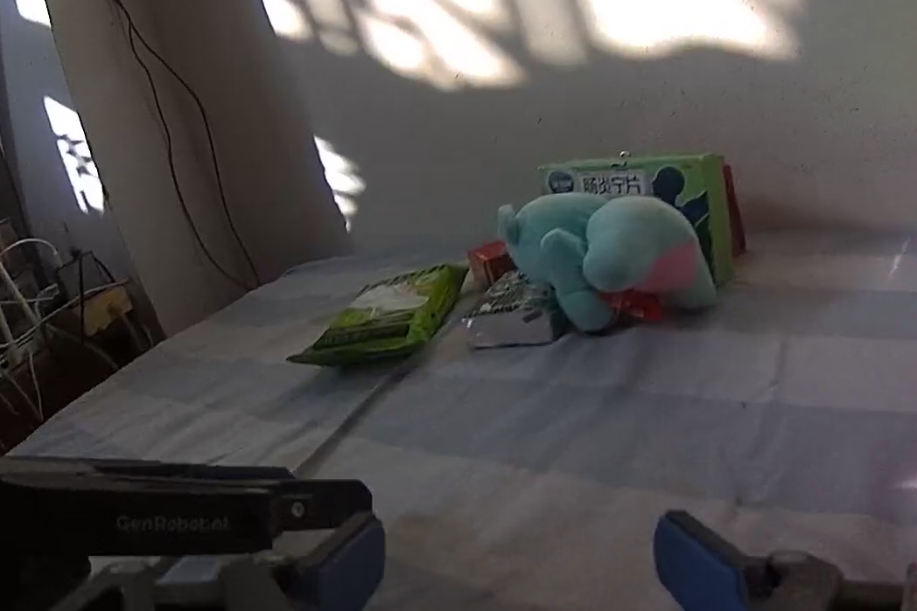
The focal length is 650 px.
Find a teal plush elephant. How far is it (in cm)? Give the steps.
Position in the image: (580, 244)
Endpoints: (524, 273), (697, 236)
Size in the image = √((697 - 524)² + (273 - 236)²) = 177 px
Real size ≈ 9.4 cm
Depth = focal length · real size / size in the image = 650 · 9.4 / 177 = 34.5 cm
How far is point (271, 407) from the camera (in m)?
0.386
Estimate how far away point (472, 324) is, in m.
0.374
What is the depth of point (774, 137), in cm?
42.5
